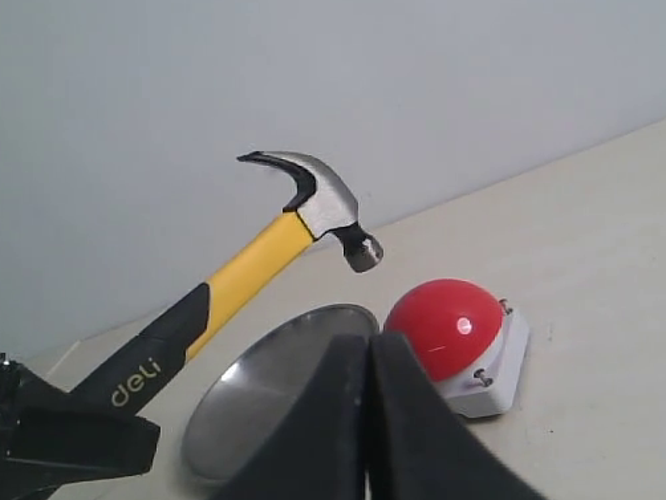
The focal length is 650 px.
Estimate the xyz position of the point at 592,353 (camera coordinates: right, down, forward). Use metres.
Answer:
(0.168, 0.067, 0.425)

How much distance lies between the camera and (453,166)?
69.2cm

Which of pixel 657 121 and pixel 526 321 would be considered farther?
pixel 657 121

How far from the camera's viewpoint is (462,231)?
0.65 metres

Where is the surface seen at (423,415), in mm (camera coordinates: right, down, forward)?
(12, 22, 88)

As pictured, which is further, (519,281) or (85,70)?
(85,70)

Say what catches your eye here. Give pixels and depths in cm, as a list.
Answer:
- red button (449, 322): 42.4 cm
- plate (258, 391): 62.3 cm

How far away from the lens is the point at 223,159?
763mm

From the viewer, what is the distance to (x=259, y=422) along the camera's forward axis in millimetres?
577

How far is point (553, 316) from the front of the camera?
474 millimetres

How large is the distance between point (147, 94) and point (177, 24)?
3.83 inches

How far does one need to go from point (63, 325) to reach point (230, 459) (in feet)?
1.94

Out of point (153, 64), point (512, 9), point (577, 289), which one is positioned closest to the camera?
point (577, 289)

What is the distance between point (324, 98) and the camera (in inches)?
26.74

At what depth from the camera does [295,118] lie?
0.70 metres

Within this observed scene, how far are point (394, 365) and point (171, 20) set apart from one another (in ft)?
2.12

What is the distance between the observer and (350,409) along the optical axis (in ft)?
0.30

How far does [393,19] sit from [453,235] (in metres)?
0.22
